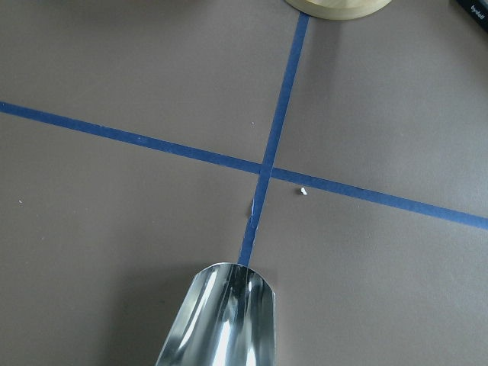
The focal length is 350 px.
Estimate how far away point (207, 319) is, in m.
0.298
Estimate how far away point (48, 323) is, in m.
0.317
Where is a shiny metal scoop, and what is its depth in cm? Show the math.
Location: (223, 327)
Endpoints: (178, 314), (274, 314)
Apparent size = 274 - 178 = 96 px
Real size ≈ 8.2 cm
Depth = focal length × real size / apparent size = 350 × 8.2 / 96 = 29.9 cm
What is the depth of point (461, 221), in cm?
32.2
